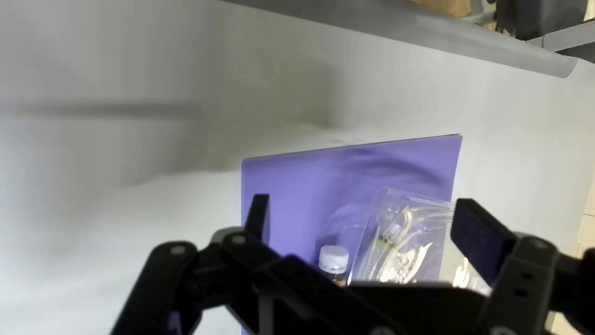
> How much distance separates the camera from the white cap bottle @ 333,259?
approximately 10.3 inches
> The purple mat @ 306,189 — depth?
approximately 9.7 inches
